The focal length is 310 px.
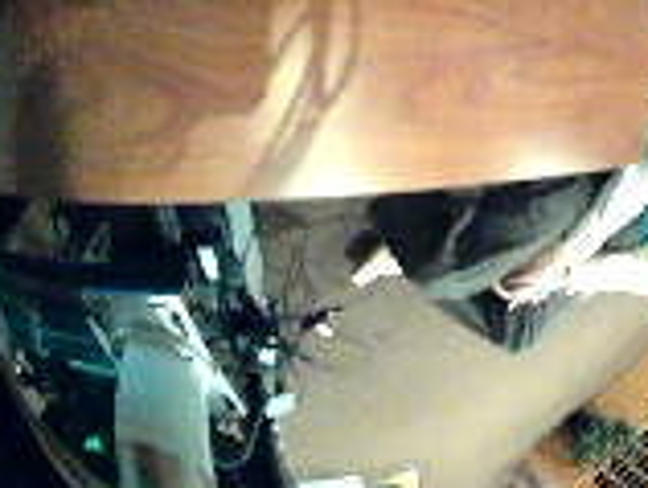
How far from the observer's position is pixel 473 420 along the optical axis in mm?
2290

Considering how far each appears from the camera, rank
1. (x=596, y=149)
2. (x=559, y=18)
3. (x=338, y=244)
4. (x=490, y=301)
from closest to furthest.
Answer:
(x=559, y=18) < (x=596, y=149) < (x=490, y=301) < (x=338, y=244)

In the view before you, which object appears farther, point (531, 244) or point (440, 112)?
point (531, 244)

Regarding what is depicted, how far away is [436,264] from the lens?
46.9cm

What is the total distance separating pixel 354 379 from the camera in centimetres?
164.3

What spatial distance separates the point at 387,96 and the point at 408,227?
0.358 meters

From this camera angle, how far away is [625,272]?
523mm

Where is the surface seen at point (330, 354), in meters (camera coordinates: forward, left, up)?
(1.502, 0.003, -0.492)

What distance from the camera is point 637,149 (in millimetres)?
197

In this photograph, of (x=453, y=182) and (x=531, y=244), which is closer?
(x=453, y=182)

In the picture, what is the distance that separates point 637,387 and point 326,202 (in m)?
5.001

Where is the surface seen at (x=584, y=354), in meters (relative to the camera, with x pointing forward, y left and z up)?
(2.295, -2.221, -1.290)

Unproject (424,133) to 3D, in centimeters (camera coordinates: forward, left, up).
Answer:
(17.9, -5.8, 6.7)

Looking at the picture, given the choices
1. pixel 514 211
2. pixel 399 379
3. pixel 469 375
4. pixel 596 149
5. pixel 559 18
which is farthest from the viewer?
pixel 469 375

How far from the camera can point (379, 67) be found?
15.6 cm

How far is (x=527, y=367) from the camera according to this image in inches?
80.37

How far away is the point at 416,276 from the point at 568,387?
3.417 m

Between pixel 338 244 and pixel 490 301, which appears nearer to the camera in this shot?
pixel 490 301

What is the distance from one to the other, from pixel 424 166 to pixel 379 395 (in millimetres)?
1822

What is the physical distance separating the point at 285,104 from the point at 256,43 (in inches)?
1.40

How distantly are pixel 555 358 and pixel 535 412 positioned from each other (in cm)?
95.1

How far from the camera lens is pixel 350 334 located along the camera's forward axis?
1443 mm

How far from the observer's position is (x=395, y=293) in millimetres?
1349
